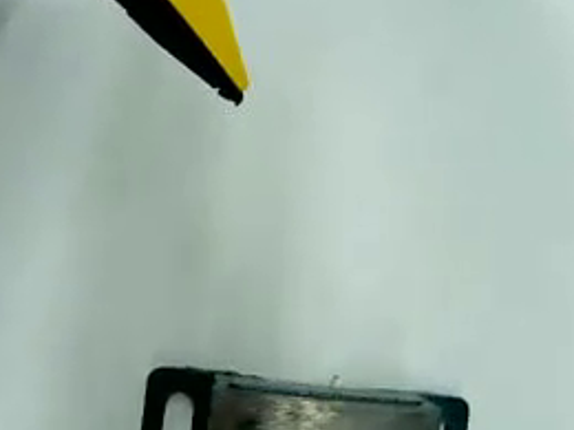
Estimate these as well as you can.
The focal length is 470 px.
How far does the camera sit from the spot at 87,232?
(A) 20 centimeters
(B) 10 centimeters
(C) 14 centimeters
(D) 7 centimeters
(A) 20 centimeters
What's the depth of the spot at 535,270 in this frame?
(A) 21 centimeters
(B) 34 centimeters
(C) 13 centimeters
(A) 21 centimeters
What's the depth of the spot at 491,98 in this frame?
(A) 24 centimeters
(B) 12 centimeters
(A) 24 centimeters
Not the pixel distance, the real one: how far is the spot at 193,29 from the spot at 12,367?
(A) 8 centimeters
(B) 11 centimeters
(C) 17 centimeters
(C) 17 centimeters
For this image, determine the depth of the spot at 12,367.
(A) 18 centimeters
(B) 34 centimeters
(A) 18 centimeters
What's the z-distance of the spot at 107,219 from the camera?
(A) 20 centimeters
(B) 32 centimeters
(C) 13 centimeters
(A) 20 centimeters
If I'm looking through this camera, how far away is the spot at 109,294?
(A) 29 centimeters
(B) 19 centimeters
(B) 19 centimeters
Depth reading at the spot at 193,29?
(A) 12 centimeters
(B) 7 centimeters
(A) 12 centimeters
